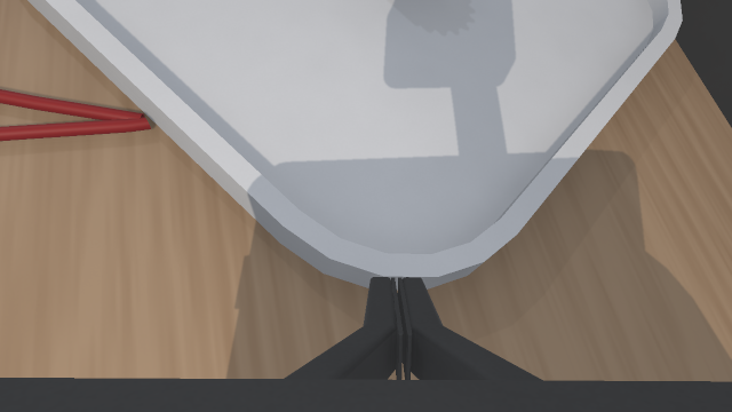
- Checking: how far is the spot at x=13, y=5 from my camera right now (cm)? Round it.
- 19 cm
- camera to the spot at x=85, y=229 distance pls
Measure in cm. Round it.
- 15 cm
- Along the viewing direction, how far away is the spot at x=526, y=42 (cm)? Round it.
- 23 cm
- Can you tell how far the spot at x=254, y=134 is from the camera (cm)? Round it.
- 18 cm
- In this picture, how far from the camera is the spot at x=278, y=143 (cm)? Round it.
- 18 cm
- Distance of the spot at x=642, y=142 from the lens (cm)? Round it.
- 22 cm
- From the camera, how far is the spot at x=558, y=198 (cm)? Round it.
- 20 cm
